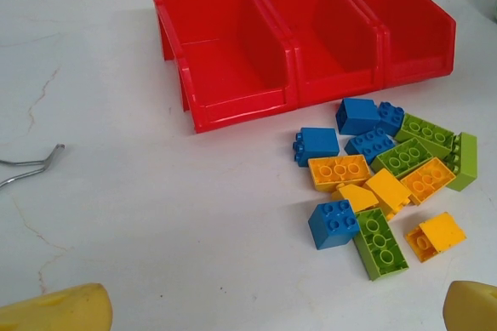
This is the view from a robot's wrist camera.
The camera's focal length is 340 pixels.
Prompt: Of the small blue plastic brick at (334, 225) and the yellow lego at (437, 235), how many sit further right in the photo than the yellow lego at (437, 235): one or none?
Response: none

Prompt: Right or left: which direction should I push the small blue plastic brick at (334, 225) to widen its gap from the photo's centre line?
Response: right

